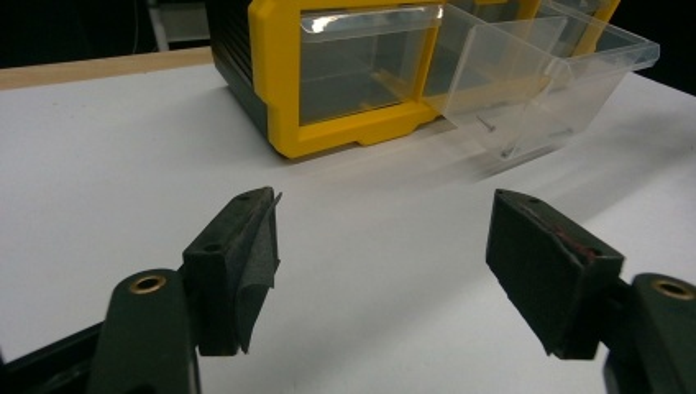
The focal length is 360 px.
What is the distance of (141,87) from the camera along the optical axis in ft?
1.093

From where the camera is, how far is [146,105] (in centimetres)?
31.1

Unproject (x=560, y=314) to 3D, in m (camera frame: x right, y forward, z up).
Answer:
(0.044, 0.073, -0.024)

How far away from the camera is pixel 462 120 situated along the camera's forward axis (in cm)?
28.3

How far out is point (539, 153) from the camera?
326 mm

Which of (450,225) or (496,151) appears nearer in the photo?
(450,225)

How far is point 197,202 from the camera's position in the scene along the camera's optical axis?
0.234m

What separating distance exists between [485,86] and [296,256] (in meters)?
0.179

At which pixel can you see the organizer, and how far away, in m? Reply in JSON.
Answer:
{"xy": [345, 74], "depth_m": 0.261}

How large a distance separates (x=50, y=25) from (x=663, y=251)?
1.600 m

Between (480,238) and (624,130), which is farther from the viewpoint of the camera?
(624,130)

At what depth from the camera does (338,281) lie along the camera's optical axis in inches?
7.98

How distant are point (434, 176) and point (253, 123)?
15.9 cm

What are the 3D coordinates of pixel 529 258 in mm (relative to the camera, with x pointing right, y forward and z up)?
(43, 84, -14)

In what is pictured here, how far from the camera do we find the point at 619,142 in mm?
358

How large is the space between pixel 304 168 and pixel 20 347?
0.603 feet

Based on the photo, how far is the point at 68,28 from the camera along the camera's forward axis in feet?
3.831

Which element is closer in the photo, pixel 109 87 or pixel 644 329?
pixel 644 329

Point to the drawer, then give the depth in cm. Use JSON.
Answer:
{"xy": [542, 81], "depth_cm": 21.9}
